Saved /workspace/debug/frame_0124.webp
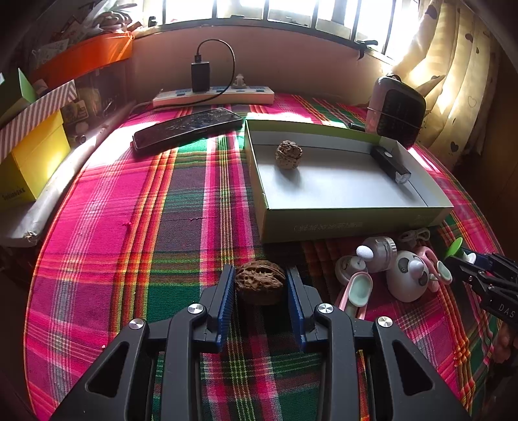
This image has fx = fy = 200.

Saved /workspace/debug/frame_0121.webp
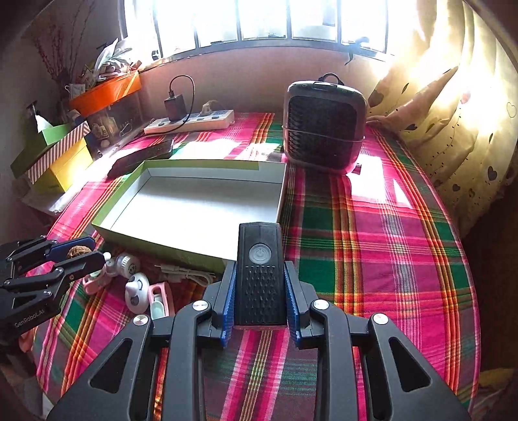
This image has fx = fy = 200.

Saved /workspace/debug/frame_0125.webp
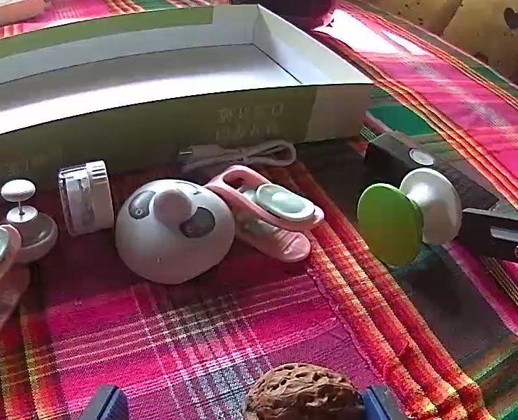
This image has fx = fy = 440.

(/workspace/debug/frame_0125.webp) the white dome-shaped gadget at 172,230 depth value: 14.8 cm
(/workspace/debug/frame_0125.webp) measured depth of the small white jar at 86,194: 15.0 cm
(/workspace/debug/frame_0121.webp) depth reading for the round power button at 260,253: 11.1 cm
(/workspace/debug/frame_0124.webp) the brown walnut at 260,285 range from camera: 10.1 cm
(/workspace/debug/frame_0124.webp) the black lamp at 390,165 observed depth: 21.7 cm
